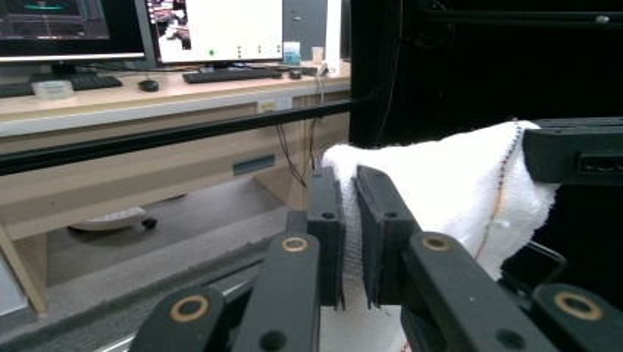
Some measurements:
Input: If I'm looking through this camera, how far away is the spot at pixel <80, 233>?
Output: 157.7 centimeters.
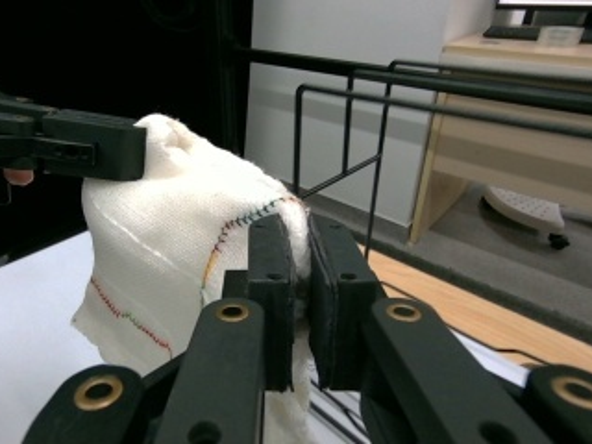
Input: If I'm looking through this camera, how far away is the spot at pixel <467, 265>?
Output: 154.9 centimeters.
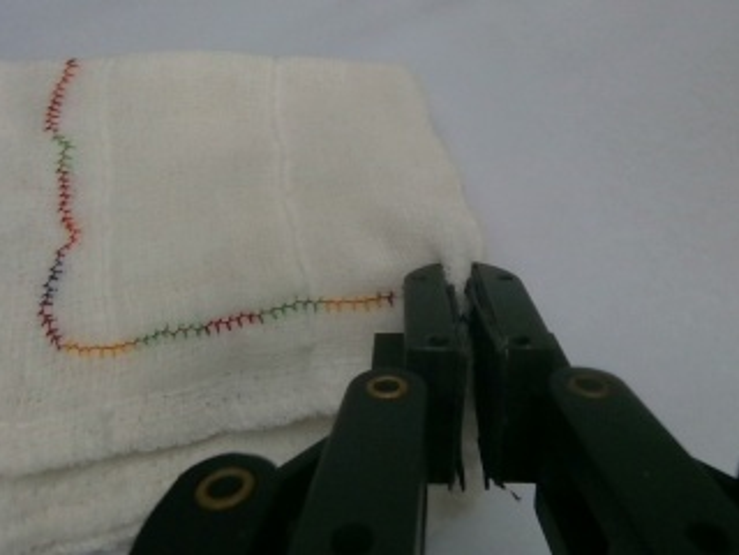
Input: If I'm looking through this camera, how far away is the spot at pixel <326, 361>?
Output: 12.3 centimeters.
